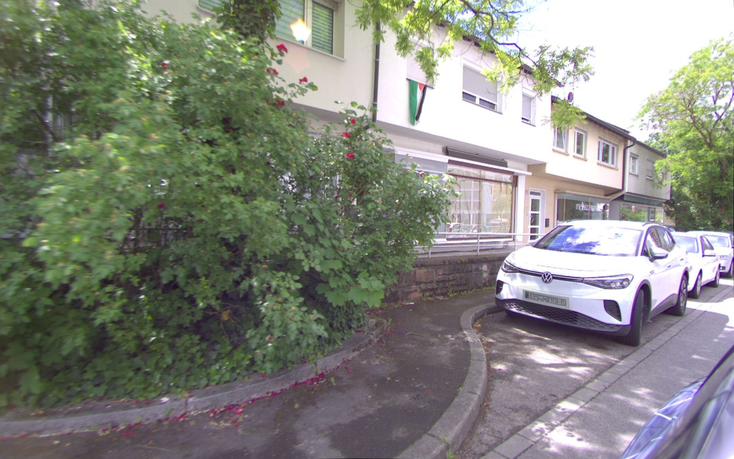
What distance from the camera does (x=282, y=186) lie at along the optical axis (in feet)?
10.5

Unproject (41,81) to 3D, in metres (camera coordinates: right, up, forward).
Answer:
(-2.19, 0.94, 2.59)

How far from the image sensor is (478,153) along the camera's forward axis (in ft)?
44.7

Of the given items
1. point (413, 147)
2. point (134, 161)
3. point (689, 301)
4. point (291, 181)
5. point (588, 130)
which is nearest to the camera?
point (134, 161)

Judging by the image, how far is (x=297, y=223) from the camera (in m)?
3.24

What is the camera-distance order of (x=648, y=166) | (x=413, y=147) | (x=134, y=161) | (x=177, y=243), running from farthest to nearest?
(x=648, y=166) → (x=413, y=147) → (x=177, y=243) → (x=134, y=161)

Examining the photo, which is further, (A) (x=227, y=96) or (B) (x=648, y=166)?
(B) (x=648, y=166)

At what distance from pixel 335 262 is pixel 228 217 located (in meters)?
1.35

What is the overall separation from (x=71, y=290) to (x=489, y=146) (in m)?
12.0

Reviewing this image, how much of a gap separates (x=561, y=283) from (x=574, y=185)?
56.4 feet

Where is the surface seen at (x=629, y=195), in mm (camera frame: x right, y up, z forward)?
(16474, 1750, 23347)

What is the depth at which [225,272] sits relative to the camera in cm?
349

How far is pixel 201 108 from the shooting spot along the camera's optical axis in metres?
2.26

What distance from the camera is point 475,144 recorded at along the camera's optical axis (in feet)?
40.9

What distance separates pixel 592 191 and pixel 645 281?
57.2 ft

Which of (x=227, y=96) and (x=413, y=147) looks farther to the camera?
(x=413, y=147)

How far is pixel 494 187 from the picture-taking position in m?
14.1

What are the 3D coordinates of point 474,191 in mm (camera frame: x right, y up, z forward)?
(3911, 1139, 13243)

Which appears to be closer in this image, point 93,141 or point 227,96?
point 93,141

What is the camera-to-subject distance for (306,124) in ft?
10.4

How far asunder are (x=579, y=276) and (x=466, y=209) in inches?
322

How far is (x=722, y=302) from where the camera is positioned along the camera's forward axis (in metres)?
7.78

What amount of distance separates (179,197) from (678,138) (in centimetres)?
3309
